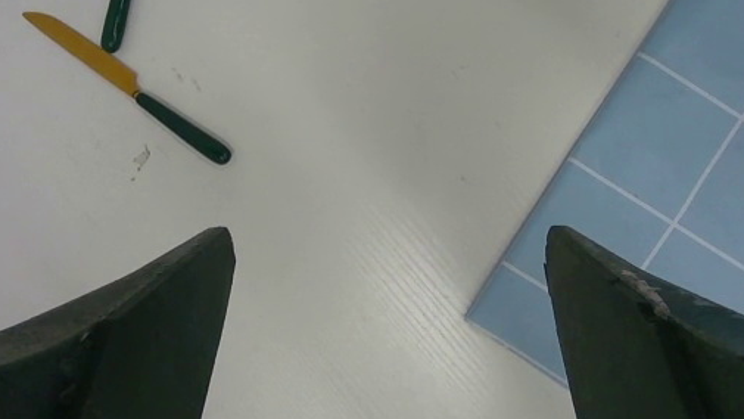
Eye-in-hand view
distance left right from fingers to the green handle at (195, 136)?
Left by 13.9 centimetres

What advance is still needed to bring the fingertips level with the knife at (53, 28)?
27.1 centimetres

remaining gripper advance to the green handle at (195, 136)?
19.6 centimetres

